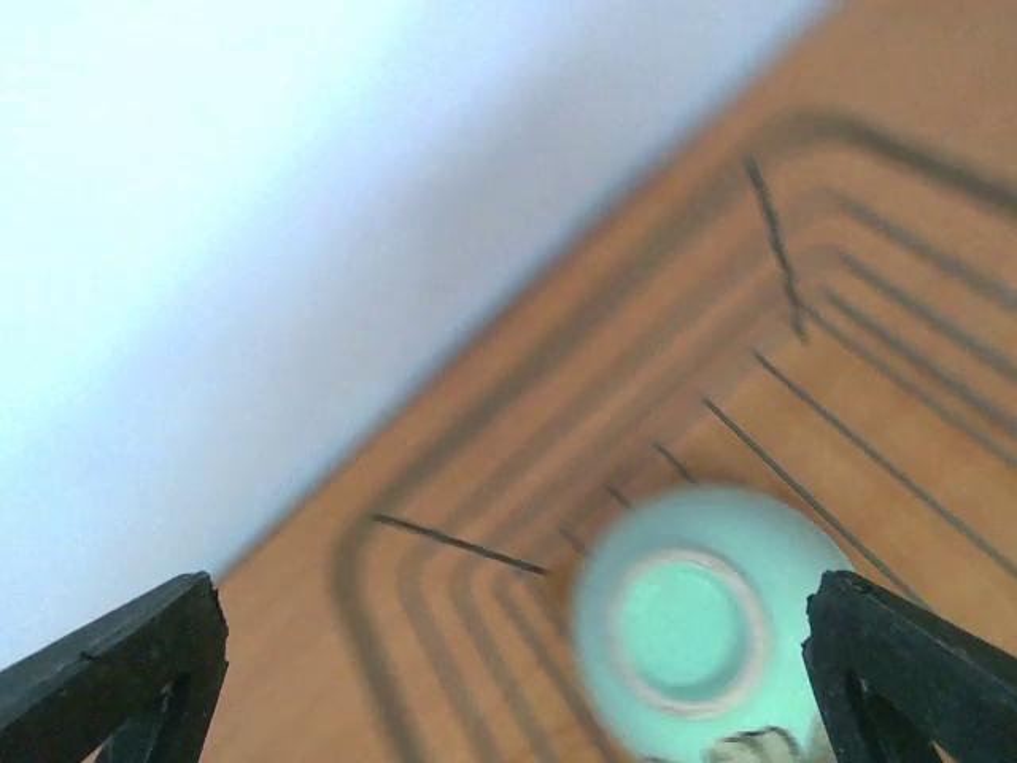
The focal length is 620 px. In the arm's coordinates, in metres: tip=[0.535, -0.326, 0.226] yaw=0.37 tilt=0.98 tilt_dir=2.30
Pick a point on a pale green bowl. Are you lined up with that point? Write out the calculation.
Pale green bowl: pixel (690, 627)
Spot straight below the gripper: (705, 651)
Error right in the image ≈ -0.005 m
Error up in the image ≈ 0.007 m
Image right, in the arm's axes = (cos(yaw), sin(yaw)) = (cos(0.37), sin(0.37)) = (0.932, 0.362)
Image up, in the arm's axes = (-sin(yaw), cos(yaw)) = (-0.362, 0.932)
Move = error right · image right + error up · image up = -0.005 · (0.932, 0.362) + 0.007 · (-0.362, 0.932) = (-0.007, 0.005) m
Goal = tip + move = (0.535, -0.326) + (-0.007, 0.005) = (0.528, -0.321) m
Length of the move = √((-0.007)² + 0.005²) = 0.009 m
Lined up (within 0.02 m)? 0.009 < 0.02, so yes
